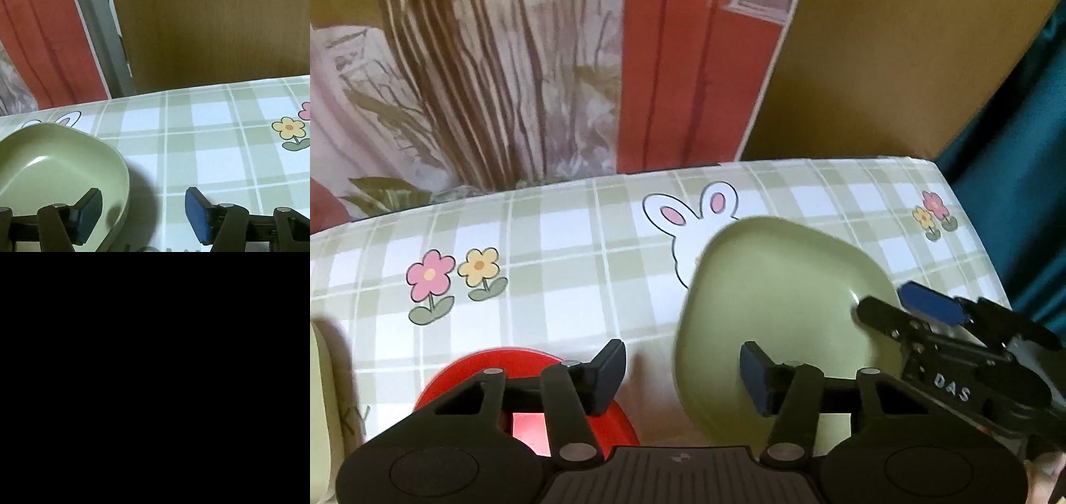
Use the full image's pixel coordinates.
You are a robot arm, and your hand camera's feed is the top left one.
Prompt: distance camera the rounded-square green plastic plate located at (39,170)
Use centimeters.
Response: 19.0 centimeters

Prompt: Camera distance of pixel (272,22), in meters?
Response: 0.242 meters

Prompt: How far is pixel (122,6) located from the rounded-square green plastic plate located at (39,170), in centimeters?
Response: 17.6 centimeters

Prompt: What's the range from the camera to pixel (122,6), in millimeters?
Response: 247 millimeters

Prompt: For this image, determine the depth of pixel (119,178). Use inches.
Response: 6.5 inches

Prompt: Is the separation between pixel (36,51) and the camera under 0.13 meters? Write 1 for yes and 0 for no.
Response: 0

